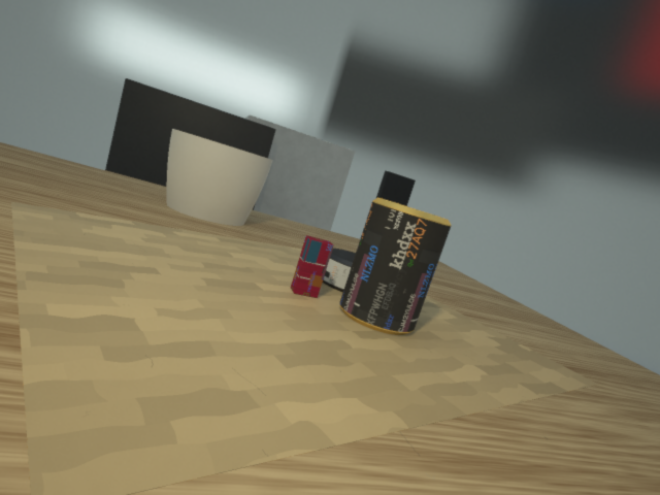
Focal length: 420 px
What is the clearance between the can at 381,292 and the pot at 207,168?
11.1 in

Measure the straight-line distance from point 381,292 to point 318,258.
2.9 in

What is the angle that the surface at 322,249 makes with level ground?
89°

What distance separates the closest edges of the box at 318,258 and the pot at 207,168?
10.1 in

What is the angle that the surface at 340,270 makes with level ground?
90°

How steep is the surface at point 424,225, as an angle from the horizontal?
90°

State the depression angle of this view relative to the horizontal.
9°

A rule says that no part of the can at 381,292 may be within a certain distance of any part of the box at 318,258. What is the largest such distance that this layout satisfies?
0.9 in

